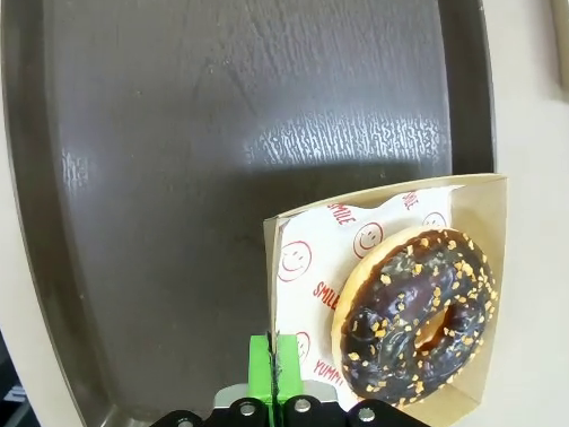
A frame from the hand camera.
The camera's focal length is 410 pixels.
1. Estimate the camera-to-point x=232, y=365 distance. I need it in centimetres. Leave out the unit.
26.4
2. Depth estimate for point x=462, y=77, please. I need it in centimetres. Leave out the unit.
22.9
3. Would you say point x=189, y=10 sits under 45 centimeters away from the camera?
yes
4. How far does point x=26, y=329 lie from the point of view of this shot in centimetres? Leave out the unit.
25.2
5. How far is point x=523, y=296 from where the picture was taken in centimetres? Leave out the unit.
27.4
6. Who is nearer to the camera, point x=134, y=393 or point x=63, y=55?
point x=63, y=55
